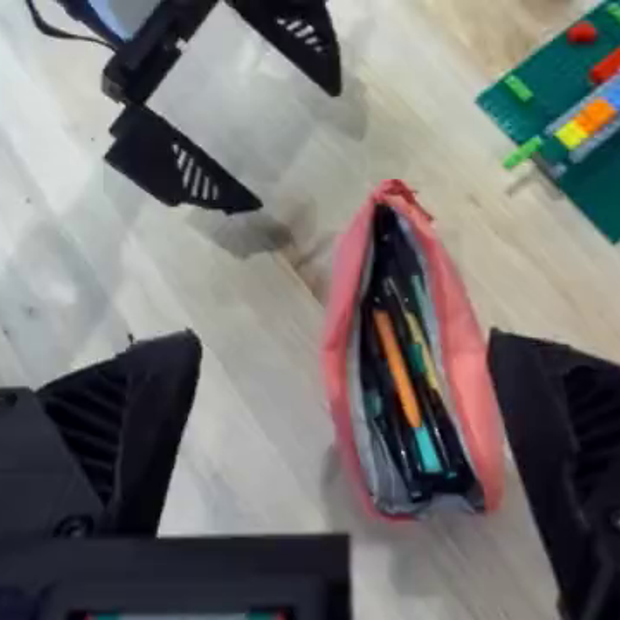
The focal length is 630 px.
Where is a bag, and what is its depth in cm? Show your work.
Pixel: (403, 343)
Edge pixels: (371, 196), (433, 507)
Apparent size = sqrt((433 - 371)^2 + (507 - 196)^2) = 317 px
Actual size: about 20.7 cm
Distance = focal length * actual size / apparent size = 630 * 20.7 / 317 = 41.1 cm
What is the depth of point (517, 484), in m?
0.442
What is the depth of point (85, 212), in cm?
54.6
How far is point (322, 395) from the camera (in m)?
0.476
